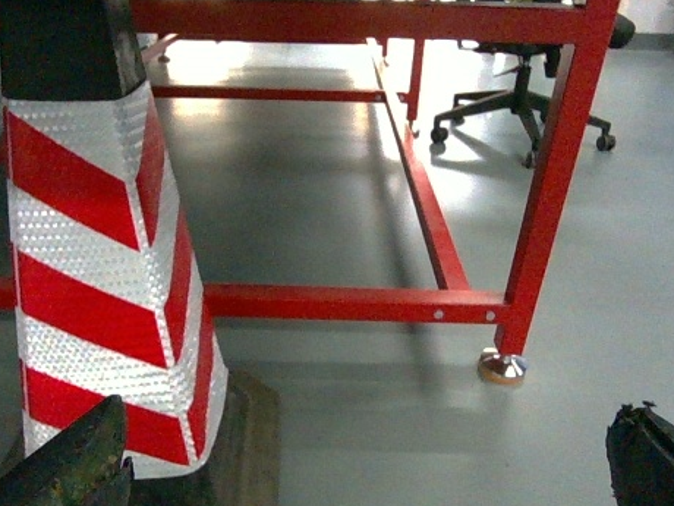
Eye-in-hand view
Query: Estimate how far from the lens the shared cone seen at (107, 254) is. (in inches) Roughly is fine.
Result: Maybe 21in.
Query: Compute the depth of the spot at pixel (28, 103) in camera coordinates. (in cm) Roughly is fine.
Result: Its depth is about 49cm.
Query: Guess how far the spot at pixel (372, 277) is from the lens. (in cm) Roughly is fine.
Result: Looks like 122cm.
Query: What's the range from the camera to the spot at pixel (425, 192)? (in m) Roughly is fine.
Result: That's 1.27m.
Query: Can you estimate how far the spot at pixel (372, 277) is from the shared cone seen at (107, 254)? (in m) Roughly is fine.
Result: About 0.74m.
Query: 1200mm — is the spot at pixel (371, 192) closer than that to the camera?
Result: No.
